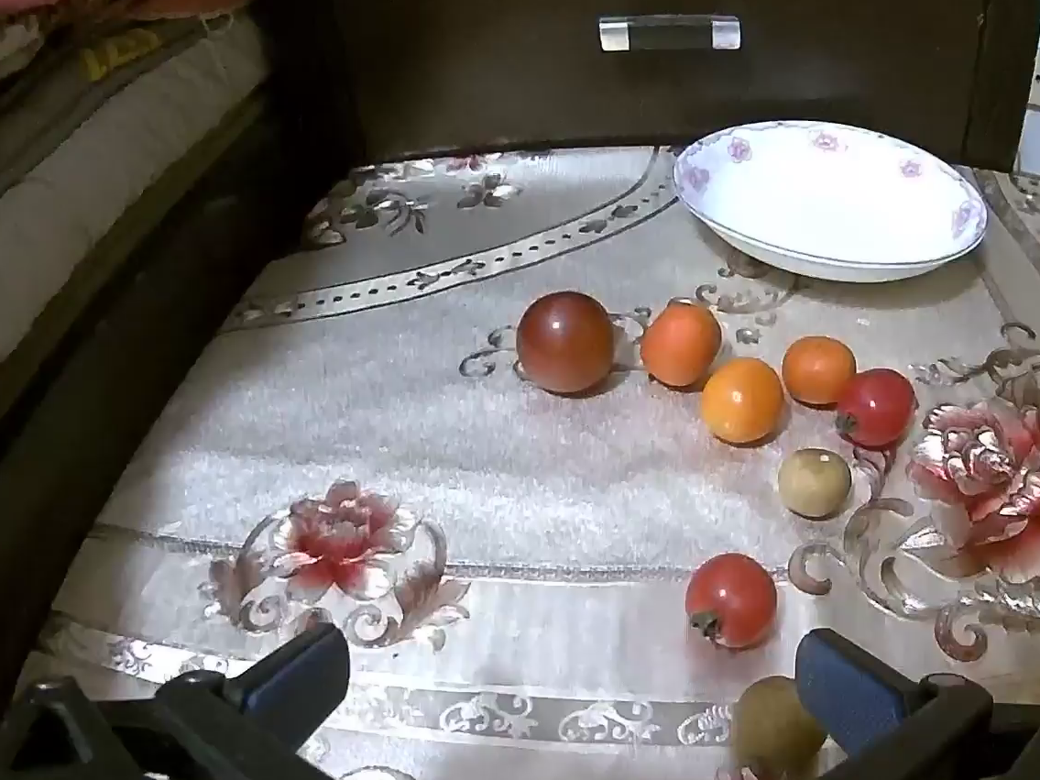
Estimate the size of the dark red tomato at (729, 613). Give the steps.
Actual size ≈ 2.8 cm
Edge pixels: (724, 647), (738, 553)
Size in the image = √((738 − 724)² + (647 − 553)²) = 95 px
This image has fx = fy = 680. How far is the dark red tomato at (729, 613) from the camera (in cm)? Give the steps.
Depth = focal length × actual size / size in the image = 680 × 2.8 / 95 = 20.0 cm
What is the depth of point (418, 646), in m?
0.211
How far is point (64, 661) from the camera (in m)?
0.203
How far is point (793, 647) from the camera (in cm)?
20.1
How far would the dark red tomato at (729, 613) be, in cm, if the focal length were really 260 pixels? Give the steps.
Depth = focal length × actual size / size in the image = 260 × 2.8 / 95 = 7.7 cm
